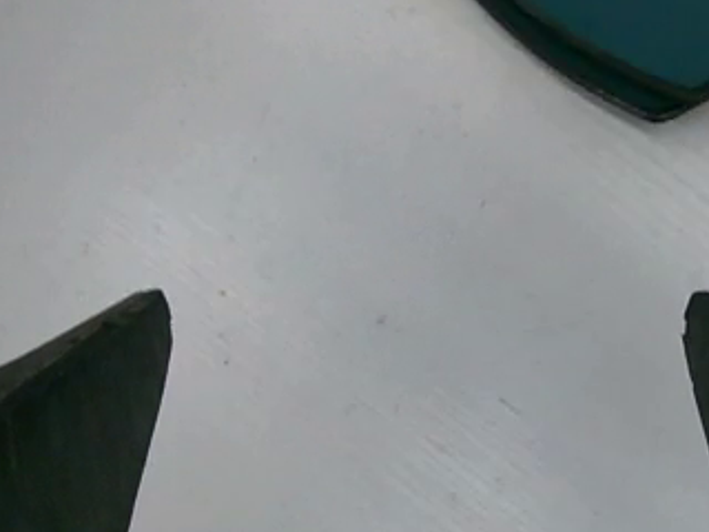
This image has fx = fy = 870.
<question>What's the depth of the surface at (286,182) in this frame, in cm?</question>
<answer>Close to 37.8 centimetres.</answer>
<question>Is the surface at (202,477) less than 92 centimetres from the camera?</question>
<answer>yep</answer>
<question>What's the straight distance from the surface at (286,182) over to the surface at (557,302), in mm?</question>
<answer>125 millimetres</answer>
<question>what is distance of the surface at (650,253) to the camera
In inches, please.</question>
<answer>It's 13.0 inches away.</answer>
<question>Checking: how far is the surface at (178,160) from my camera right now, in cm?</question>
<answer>39.4 centimetres, roughly.</answer>
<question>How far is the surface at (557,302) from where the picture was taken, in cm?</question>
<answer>34.3 centimetres or so.</answer>
